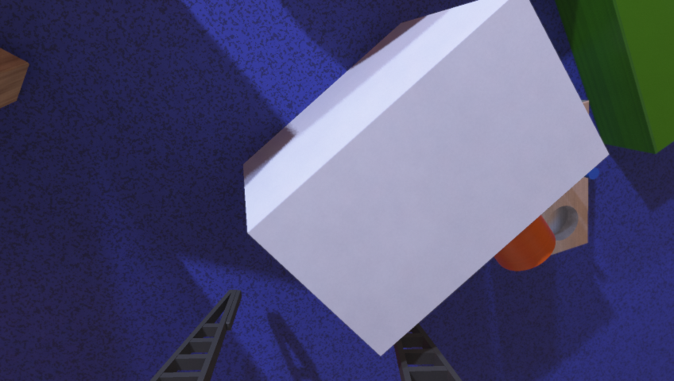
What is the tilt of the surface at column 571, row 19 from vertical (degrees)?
0°
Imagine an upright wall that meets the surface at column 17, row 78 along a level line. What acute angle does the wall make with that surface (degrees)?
0°
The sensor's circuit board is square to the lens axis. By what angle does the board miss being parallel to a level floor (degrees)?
21°
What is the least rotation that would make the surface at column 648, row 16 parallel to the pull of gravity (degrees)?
90°
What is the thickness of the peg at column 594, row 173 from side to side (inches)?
0.2 inches
